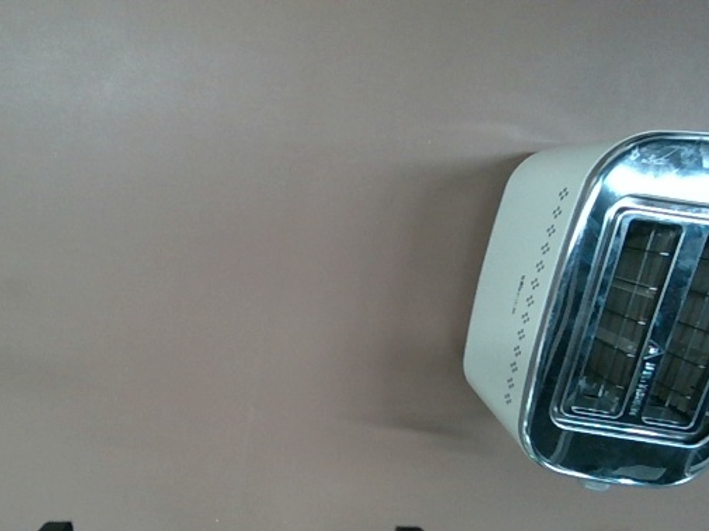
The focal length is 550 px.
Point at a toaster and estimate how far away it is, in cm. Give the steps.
Pixel: (594, 350)
Edges: (591, 146), (591, 485)
Size in the image = 485 − 146 = 339 px
Physical size ≈ 24.8 cm
Distance = focal length × physical size ÷ size in the image = 550 × 24.8 ÷ 339 = 40.2 cm
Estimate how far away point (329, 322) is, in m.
0.57
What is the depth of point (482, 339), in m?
0.51
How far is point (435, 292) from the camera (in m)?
0.55
